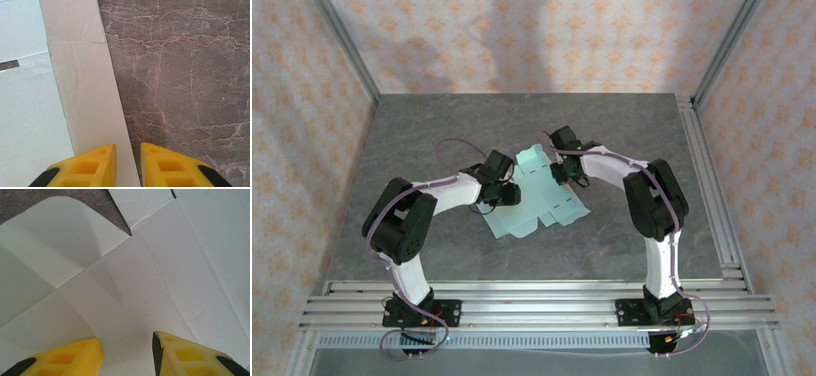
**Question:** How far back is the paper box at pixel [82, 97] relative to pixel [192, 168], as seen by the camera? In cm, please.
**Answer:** 4.3 centimetres

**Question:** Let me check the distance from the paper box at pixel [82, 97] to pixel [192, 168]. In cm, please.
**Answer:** 7.7 centimetres

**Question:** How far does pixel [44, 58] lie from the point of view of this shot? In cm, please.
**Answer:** 10.5 centimetres

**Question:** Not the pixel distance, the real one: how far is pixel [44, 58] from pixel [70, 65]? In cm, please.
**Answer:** 1.9 centimetres

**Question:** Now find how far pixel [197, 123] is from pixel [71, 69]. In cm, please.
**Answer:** 9.6 centimetres

